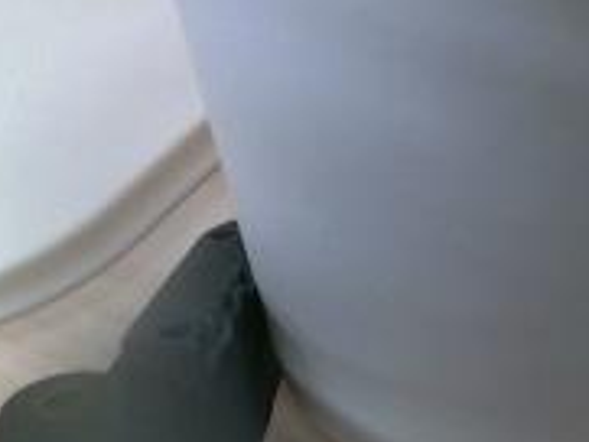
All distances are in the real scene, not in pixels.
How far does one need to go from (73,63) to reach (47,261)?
0.134 ft

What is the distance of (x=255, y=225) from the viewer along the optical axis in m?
0.069

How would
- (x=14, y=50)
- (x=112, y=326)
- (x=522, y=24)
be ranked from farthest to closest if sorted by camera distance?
1. (x=14, y=50)
2. (x=112, y=326)
3. (x=522, y=24)

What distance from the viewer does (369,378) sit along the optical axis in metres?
0.071

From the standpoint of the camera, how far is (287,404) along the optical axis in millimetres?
98

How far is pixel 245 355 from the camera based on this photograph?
8.1cm

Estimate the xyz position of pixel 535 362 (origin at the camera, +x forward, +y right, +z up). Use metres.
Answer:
(0.062, 0.022, -0.013)

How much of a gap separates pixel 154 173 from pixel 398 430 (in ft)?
0.222

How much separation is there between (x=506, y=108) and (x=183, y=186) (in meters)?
0.091

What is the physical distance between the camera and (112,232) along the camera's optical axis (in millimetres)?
124

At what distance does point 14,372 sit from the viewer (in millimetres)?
119

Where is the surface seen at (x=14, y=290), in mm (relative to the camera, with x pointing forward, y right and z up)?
(120, -44, -11)

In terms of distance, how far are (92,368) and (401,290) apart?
72 mm

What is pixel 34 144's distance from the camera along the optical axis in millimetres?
131

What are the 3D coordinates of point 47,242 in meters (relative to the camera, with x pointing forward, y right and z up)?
(0.120, -0.039, -0.003)

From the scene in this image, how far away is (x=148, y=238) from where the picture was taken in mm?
128

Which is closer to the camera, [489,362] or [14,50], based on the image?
[489,362]

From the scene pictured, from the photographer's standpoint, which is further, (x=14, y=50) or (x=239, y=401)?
(x=14, y=50)

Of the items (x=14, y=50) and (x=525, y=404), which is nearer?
(x=525, y=404)

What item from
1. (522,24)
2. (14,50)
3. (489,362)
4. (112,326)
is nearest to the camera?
(522,24)

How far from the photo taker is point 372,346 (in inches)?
2.65

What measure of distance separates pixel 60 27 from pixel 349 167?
11.0 cm
